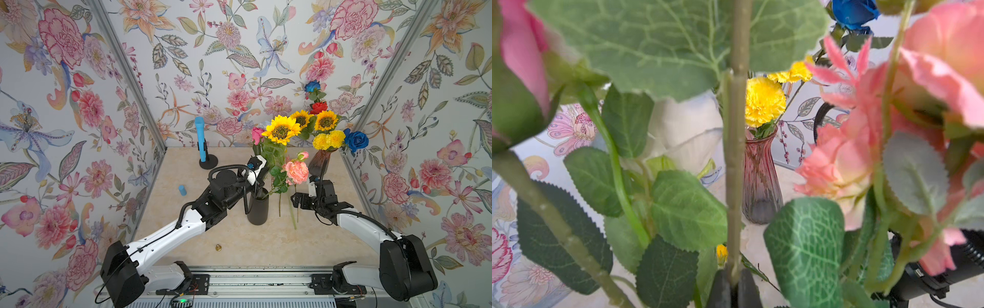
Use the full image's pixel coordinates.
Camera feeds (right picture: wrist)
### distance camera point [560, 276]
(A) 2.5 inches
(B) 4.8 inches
B

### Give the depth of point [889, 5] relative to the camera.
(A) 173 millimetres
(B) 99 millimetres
B

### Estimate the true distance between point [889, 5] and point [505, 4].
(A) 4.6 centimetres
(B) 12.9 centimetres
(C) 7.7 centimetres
B

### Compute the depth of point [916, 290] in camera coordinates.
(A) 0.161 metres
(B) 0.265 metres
B

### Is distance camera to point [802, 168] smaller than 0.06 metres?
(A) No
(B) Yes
A

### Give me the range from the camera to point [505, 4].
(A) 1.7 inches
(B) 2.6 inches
B

